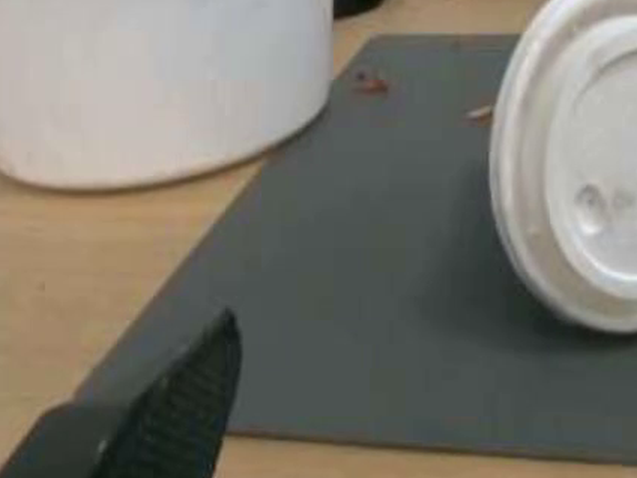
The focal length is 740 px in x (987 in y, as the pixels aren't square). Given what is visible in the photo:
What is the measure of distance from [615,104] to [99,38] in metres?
0.236

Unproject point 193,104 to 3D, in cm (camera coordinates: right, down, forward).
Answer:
(-5.8, -4.9, 37.5)

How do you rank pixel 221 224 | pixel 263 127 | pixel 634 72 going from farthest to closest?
1. pixel 263 127
2. pixel 221 224
3. pixel 634 72

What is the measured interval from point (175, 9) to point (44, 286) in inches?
4.15

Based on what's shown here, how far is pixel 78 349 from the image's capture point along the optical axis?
0.286 meters

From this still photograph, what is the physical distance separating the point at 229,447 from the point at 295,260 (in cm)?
9.4

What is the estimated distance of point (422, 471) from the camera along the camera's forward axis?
0.666ft

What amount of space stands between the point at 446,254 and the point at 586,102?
0.325 ft

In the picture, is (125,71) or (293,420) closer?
(293,420)

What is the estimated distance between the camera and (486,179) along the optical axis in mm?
348

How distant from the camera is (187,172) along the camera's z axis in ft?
1.288

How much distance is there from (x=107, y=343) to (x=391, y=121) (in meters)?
0.203

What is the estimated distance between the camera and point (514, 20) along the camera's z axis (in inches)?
23.64

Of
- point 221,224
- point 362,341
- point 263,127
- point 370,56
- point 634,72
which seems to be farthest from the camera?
point 370,56

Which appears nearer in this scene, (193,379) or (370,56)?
(193,379)

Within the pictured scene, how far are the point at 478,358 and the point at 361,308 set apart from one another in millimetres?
52

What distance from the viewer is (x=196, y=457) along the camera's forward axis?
105 millimetres

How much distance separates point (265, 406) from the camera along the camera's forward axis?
23.7cm

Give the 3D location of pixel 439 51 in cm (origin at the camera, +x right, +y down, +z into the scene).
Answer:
(9.0, -10.4, 53.9)

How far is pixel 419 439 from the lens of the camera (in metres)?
0.212

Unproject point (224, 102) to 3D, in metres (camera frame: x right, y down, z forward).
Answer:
(-0.044, -0.050, 0.382)

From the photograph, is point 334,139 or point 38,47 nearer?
point 38,47

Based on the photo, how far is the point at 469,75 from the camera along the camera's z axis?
1.594 feet
